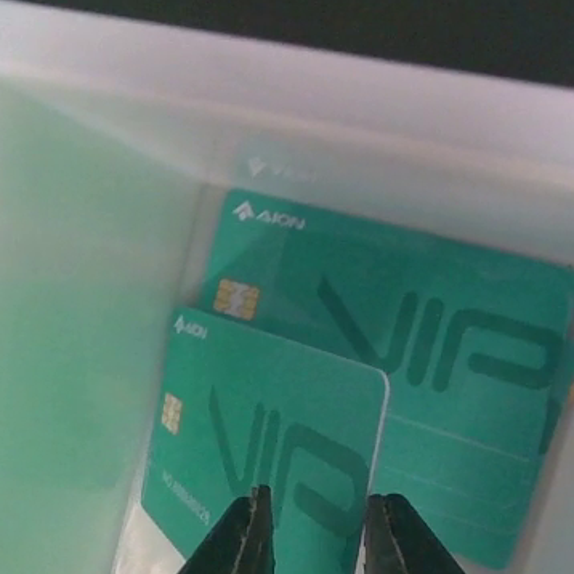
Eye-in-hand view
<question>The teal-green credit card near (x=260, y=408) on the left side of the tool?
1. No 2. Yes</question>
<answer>2.</answer>
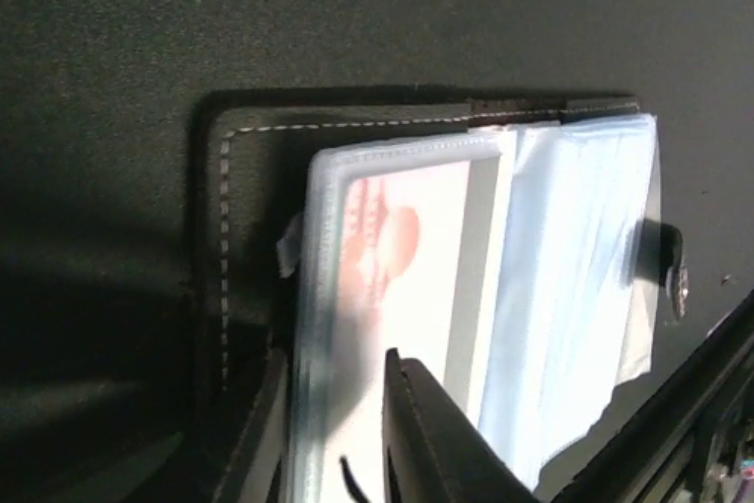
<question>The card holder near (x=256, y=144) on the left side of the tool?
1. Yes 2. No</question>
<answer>1.</answer>
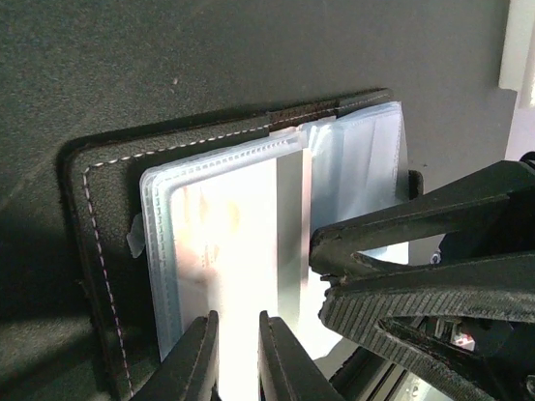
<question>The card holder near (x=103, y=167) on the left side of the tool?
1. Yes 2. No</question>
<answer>1.</answer>
